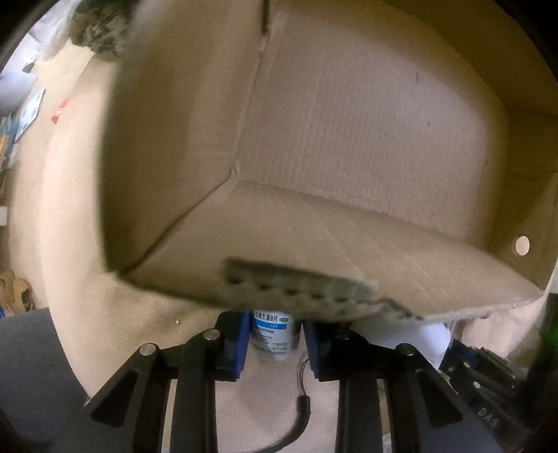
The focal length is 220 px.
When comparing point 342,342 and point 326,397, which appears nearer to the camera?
point 342,342

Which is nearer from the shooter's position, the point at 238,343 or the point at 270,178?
the point at 238,343

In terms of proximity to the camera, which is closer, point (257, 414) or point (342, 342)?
point (342, 342)

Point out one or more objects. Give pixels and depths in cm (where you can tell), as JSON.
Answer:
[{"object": "blue label", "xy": [274, 335], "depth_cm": 9.5}, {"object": "furry blanket", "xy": [101, 38]}, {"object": "black cord", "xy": [296, 425]}, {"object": "open cardboard box", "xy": [349, 139], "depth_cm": 9.9}]

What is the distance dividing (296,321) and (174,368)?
5.7 centimetres

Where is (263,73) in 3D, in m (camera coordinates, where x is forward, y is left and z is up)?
(0.086, 0.007, 0.083)

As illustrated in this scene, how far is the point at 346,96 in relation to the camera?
9.1 cm

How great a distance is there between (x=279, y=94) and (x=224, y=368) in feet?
0.398

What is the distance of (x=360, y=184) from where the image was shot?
0.341 ft

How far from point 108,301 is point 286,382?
105 mm

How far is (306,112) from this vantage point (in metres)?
0.094

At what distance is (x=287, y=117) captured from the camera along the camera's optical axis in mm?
94

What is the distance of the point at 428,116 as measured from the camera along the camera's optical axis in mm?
95

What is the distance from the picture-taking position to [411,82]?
0.087m

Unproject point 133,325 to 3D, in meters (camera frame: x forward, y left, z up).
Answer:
(0.086, 0.074, -0.046)

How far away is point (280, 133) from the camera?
3.79 inches

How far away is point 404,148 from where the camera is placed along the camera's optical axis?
101 millimetres

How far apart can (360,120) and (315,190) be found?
0.154 feet
